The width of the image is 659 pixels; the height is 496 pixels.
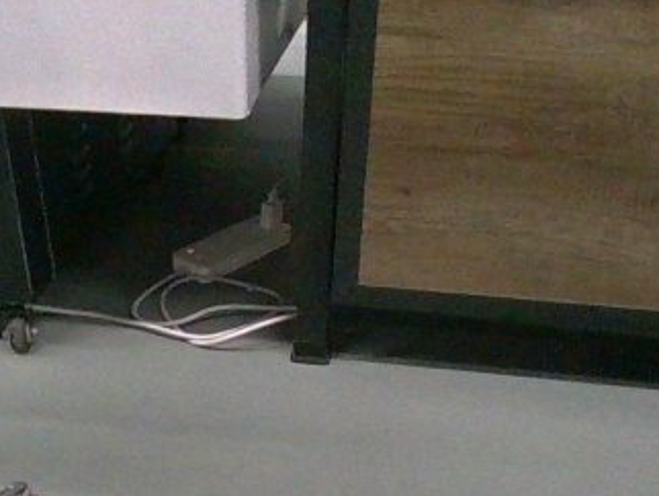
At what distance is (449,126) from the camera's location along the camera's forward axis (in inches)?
35.76

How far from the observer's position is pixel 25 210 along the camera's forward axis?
40.75 inches

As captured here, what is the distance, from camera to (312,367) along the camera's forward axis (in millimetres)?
1064

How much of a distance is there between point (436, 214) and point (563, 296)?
0.613 feet

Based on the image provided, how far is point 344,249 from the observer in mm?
980

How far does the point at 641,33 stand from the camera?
0.855 metres

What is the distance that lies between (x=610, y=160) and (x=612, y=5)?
0.159 metres

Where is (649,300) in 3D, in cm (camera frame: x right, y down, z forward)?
(37.4, 6.3, 97.0)

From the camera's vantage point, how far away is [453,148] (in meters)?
0.917

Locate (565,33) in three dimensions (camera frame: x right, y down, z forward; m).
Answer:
(0.236, -0.212, 0.858)

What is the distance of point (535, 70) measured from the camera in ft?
2.864

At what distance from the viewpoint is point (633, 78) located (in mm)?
872

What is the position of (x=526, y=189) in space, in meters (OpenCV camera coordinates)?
(0.216, -0.062, 0.918)

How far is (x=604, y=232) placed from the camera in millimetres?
930
